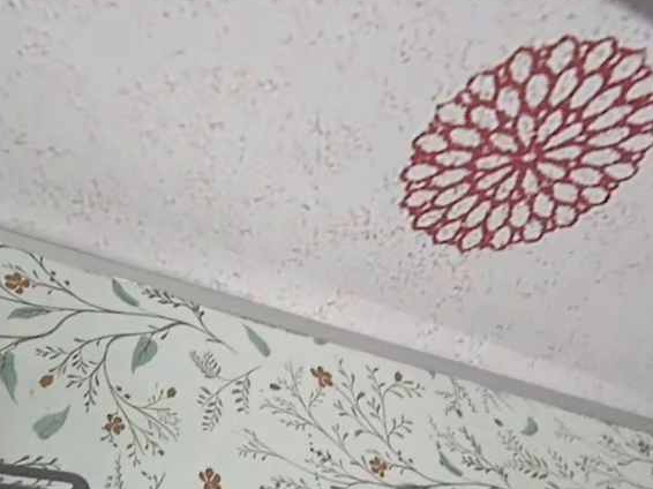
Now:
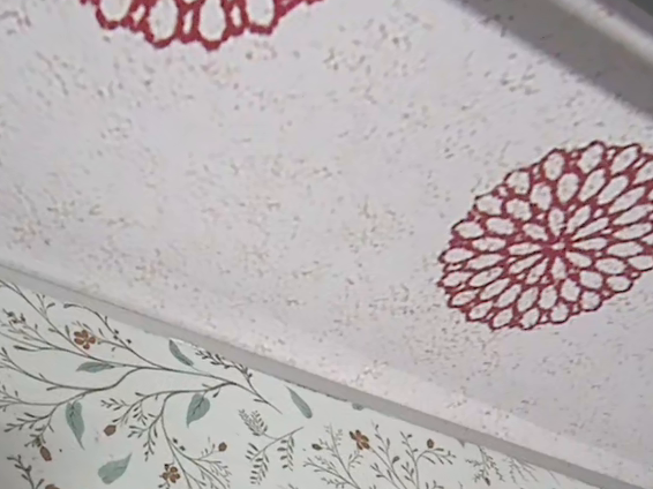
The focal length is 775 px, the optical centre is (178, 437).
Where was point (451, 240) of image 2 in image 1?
[413, 155]
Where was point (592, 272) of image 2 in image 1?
[566, 184]
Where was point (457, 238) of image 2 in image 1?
[419, 152]
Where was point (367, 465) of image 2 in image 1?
[330, 403]
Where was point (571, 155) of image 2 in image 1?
[540, 53]
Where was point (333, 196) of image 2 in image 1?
[282, 112]
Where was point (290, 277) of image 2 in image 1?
[241, 204]
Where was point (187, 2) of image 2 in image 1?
out of view
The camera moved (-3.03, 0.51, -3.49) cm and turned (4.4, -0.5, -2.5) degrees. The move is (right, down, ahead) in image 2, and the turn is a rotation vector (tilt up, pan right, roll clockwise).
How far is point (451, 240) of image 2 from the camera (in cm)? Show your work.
In image 1: (413, 155)
Lens distortion: small, but non-square pixels can throw off triangulation
Depth: about 57.1 cm
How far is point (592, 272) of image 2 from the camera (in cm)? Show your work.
In image 1: (566, 184)
Lens distortion: small, but non-square pixels can throw off triangulation
Depth: about 59.8 cm
